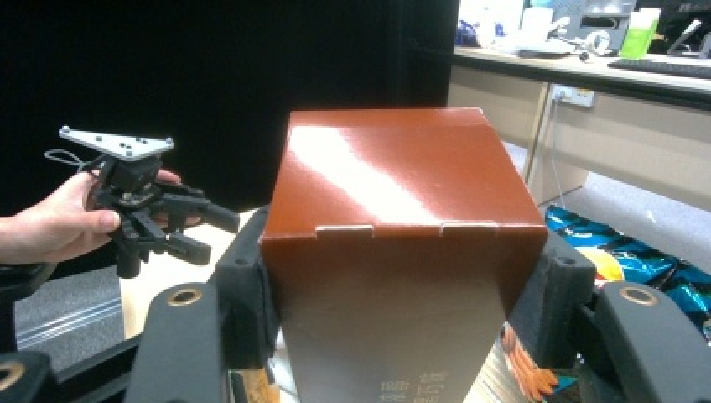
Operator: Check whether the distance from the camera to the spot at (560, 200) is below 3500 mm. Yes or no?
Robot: yes
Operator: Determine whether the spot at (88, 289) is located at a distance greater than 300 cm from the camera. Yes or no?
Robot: no
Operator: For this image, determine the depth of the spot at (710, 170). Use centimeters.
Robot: 126.2
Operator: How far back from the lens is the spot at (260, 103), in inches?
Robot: 53.5
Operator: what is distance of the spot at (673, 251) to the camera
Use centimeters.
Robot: 161.9
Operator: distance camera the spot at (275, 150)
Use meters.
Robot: 1.470
